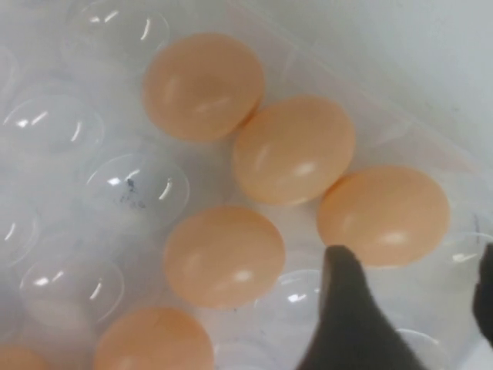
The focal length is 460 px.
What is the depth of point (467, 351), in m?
0.222
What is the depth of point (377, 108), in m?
0.220
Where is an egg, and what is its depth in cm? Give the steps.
Position in the image: (204, 84)
Edge pixels: (148, 115), (258, 60)
Span in the image = √((258 - 148)² + (115 - 60)²) = 123 px
Actual span ≈ 5.3 cm
Depth = focal length × actual span / span in the image = 460 × 5.3 / 123 = 19.8 cm
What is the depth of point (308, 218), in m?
0.221
